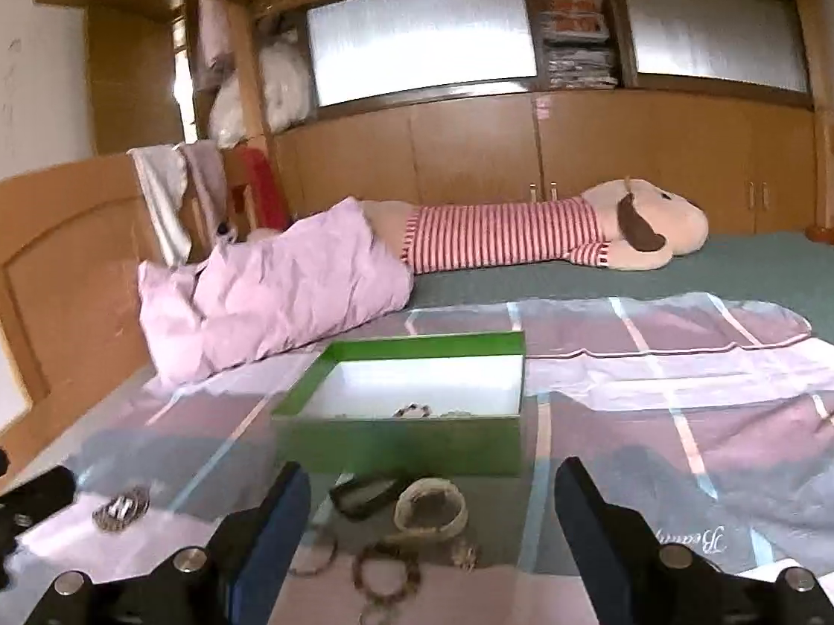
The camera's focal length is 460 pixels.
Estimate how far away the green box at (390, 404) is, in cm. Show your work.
Physical size ≈ 29.8 cm
Endpoints: (277, 406), (520, 403)
Size in pixels = √((520 − 277)² + (406 − 403)²) = 243 px
Distance = focal length × physical size / size in pixels = 460 × 29.8 / 243 = 56.4 cm
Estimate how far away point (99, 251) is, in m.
0.675
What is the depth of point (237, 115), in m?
1.249
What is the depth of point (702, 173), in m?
1.205
